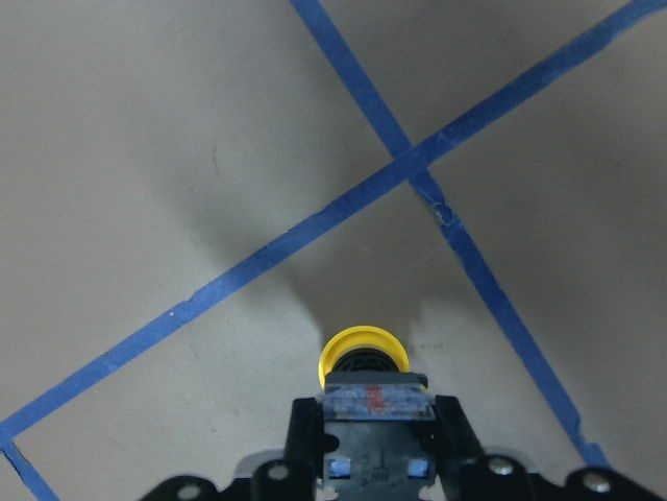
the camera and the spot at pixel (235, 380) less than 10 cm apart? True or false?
false

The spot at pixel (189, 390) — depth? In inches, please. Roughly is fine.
9 in

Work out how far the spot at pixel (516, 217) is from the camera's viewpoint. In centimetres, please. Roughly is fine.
22 cm

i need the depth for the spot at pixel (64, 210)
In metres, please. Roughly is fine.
0.22 m

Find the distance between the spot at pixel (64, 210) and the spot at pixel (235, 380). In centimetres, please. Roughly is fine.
11 cm

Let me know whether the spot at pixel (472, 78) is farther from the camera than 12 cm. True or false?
true

